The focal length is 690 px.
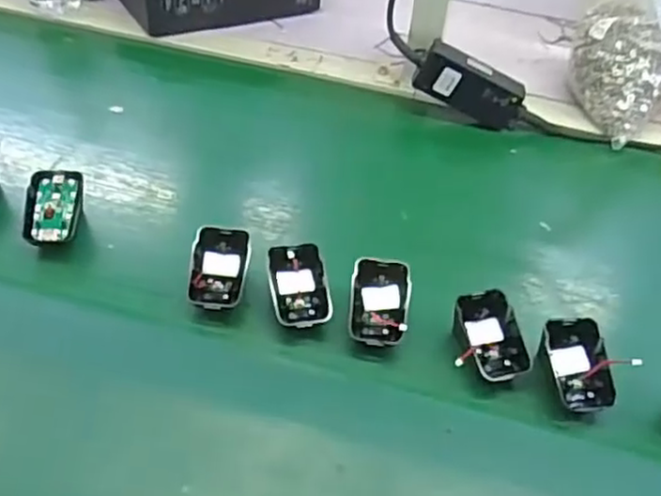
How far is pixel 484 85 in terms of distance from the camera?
0.743 metres

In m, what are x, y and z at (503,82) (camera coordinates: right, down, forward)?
(0.187, -0.179, 0.743)

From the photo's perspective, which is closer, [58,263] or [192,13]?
[58,263]

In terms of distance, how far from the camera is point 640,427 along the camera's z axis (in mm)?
522

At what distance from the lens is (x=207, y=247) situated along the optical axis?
0.559 m

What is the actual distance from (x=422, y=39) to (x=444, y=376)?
0.388m

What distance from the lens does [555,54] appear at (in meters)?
0.915

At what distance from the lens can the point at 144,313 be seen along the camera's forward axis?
1.796ft

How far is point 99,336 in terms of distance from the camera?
526 mm

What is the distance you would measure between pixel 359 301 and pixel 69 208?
263 millimetres

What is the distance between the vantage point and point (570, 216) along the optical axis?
0.810 m

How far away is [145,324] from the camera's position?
21.26 inches

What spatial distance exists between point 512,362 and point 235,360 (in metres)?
0.212

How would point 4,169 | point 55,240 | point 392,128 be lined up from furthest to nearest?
point 392,128, point 4,169, point 55,240

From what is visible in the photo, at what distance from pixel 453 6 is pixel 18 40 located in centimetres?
63.5

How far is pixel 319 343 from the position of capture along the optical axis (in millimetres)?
554

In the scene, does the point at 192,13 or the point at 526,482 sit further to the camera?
the point at 192,13

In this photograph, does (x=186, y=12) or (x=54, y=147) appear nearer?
(x=54, y=147)

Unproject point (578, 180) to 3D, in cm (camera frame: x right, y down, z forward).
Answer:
(29.2, -7.9, 80.7)

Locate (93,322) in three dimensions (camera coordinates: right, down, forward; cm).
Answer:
(-18.4, 5.8, 53.4)

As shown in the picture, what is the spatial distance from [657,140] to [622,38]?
0.400ft

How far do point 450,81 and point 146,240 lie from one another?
36.2cm

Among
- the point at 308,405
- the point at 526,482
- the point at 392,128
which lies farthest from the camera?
the point at 392,128
